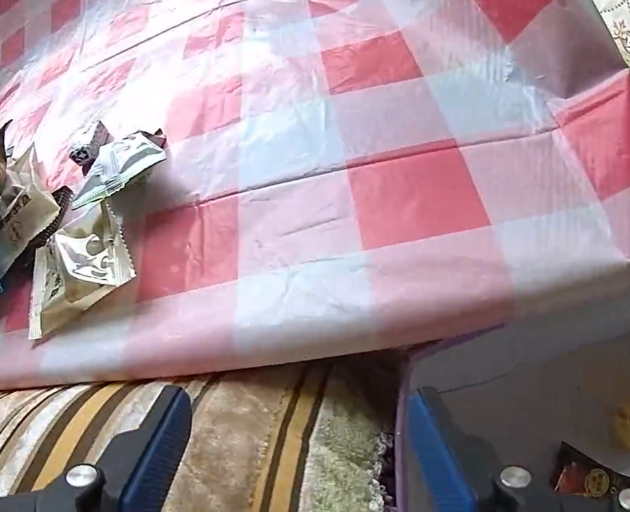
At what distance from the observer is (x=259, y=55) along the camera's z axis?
0.936 ft

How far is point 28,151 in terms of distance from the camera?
24.7 centimetres

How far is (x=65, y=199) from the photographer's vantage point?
0.26 meters

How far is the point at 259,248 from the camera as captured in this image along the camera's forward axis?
194 millimetres

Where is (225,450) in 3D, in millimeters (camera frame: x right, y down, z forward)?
(-32, 69, 138)

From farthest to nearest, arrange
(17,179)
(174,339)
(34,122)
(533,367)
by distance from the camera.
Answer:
(34,122) > (533,367) > (17,179) > (174,339)

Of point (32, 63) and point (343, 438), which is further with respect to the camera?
point (32, 63)

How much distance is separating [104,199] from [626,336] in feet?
1.17

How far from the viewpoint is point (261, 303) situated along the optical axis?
177 millimetres

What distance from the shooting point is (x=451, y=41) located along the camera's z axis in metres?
0.23

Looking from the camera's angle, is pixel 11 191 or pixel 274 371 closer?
pixel 274 371

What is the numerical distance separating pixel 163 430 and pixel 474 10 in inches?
10.65

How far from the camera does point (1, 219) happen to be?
224 millimetres

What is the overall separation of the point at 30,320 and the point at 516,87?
0.30 m

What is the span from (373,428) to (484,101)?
17.5 centimetres

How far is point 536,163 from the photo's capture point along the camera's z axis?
0.592 feet

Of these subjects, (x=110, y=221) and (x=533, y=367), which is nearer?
(x=110, y=221)

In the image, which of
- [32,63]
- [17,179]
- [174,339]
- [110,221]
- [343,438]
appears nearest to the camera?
[343,438]

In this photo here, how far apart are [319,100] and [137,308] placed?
0.505 feet

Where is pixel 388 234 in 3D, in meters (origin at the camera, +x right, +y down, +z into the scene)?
(0.031, -0.009, 0.181)

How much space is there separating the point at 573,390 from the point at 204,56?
1.217ft

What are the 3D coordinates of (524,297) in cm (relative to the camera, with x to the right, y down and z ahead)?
(8.3, 1.5, 15.3)

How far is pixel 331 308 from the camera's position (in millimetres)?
168
